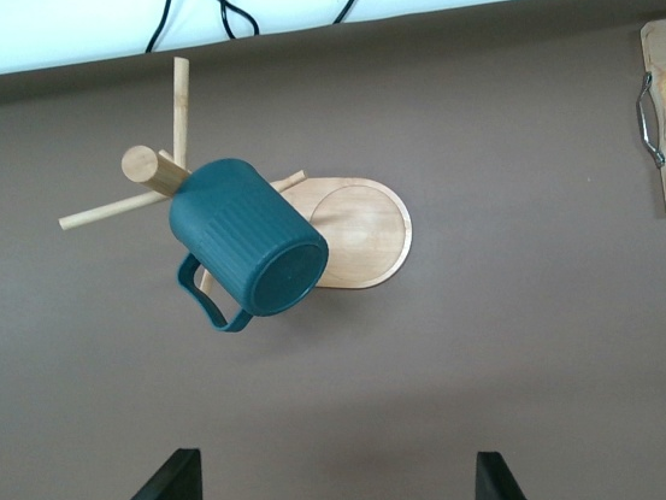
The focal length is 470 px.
Tell me whether the jaws would still fall short of the handle @ (239, 325) once pushed 35 cm along their axis.
No.
Would a move to the left bring the gripper in line with the handle @ (239, 325)?
Yes.
